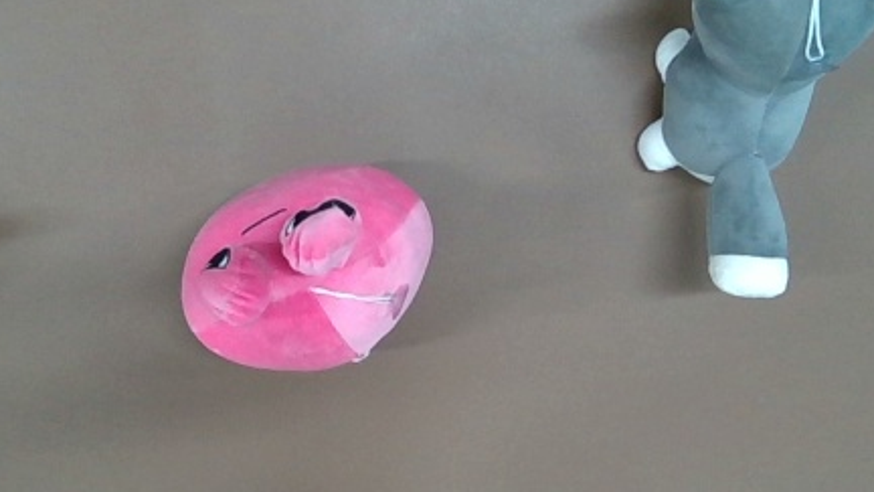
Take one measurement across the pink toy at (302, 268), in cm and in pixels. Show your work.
Real size ~ 16.4 cm
Endpoints: (185, 268), (423, 268)
Apparent size = 423 - 185 = 238 px
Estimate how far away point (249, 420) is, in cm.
67.9
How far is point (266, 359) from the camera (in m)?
0.549
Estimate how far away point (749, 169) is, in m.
0.547
